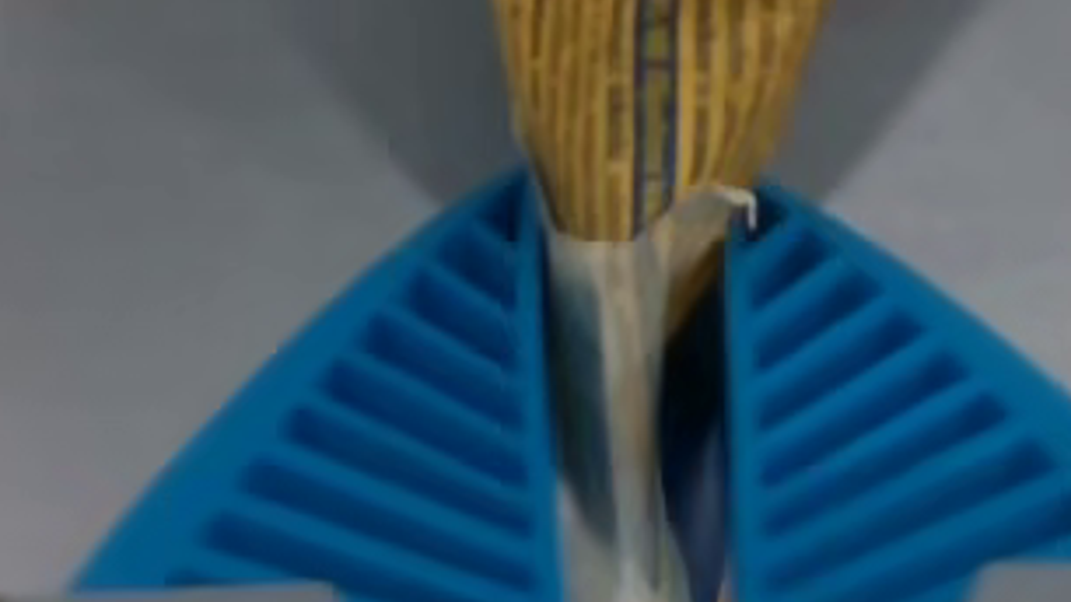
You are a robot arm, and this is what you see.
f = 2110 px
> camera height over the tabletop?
18.4 centimeters.
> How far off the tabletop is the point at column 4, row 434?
0.0 centimeters.
